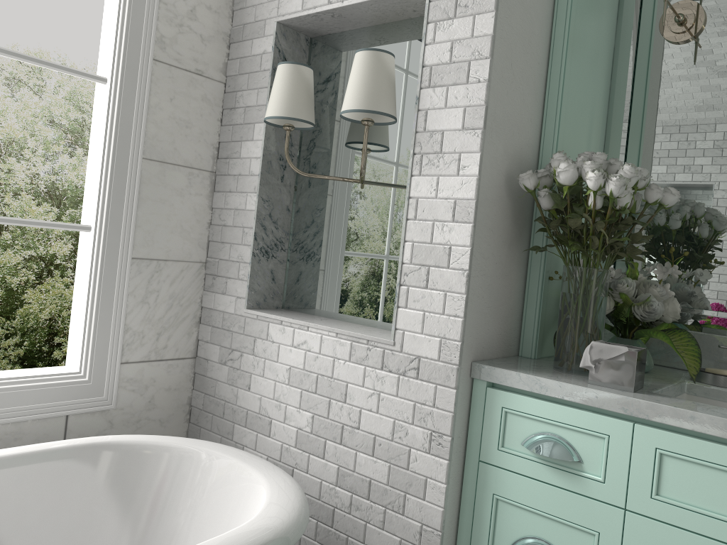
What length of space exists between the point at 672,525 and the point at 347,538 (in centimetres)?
96

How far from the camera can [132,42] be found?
2229 millimetres

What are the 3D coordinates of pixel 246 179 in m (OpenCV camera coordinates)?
(-0.45, -0.26, 2.42)

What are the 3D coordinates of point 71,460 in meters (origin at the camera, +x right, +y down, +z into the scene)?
(-0.87, 0.64, 1.87)

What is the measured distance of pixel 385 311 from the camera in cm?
217

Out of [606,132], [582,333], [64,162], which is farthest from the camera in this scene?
[64,162]

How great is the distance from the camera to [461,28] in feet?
6.03

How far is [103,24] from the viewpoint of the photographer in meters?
2.25

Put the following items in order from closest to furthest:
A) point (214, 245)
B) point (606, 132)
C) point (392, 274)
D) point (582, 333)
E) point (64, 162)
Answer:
point (582, 333), point (392, 274), point (606, 132), point (214, 245), point (64, 162)

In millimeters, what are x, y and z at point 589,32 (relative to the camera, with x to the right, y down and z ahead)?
(771, -727, 2145)

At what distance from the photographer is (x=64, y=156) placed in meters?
7.10

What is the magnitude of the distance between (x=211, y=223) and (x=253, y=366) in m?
0.61

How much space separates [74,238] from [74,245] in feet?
0.24

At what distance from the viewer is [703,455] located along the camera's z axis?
56.1 inches

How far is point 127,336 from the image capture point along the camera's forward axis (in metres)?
2.30

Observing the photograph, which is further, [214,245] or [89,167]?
[214,245]

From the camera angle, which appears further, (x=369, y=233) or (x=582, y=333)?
(x=369, y=233)

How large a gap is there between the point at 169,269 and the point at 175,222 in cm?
18

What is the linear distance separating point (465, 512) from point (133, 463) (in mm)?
1023

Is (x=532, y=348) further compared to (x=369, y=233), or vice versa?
(x=369, y=233)

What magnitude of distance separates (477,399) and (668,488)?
0.53 meters

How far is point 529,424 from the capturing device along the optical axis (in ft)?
5.58

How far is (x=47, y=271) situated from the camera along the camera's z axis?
705 centimetres
